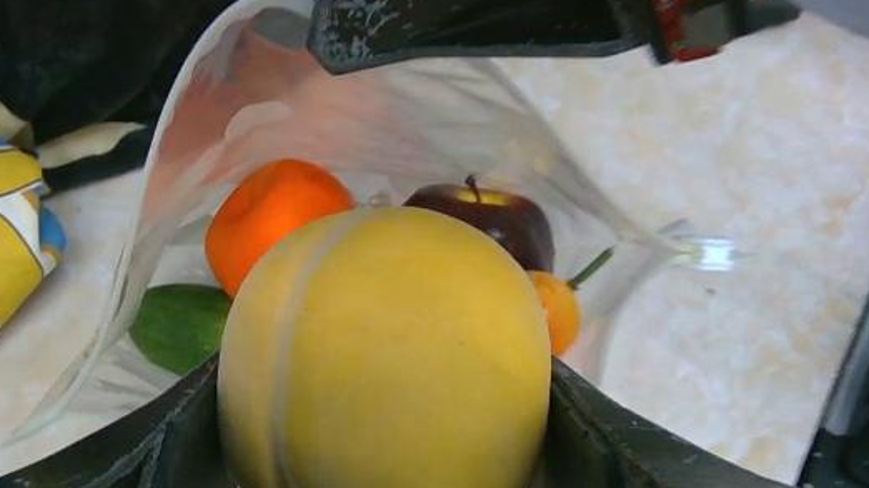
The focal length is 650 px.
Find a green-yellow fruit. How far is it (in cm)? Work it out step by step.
Position in the image: (387, 355)
Edge pixels: (226, 332), (547, 412)
Apparent size = √((547 - 226)² + (412 - 332)²) = 331 px
Physical size ≈ 5.8 cm
Distance from the camera = focal length · physical size / apparent size = 650 · 5.8 / 331 = 11.4 cm
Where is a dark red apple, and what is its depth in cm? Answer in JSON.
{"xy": [505, 215], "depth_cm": 27.2}
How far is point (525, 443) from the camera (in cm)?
10.9
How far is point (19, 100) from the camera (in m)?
0.39
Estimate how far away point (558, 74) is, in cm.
48.7
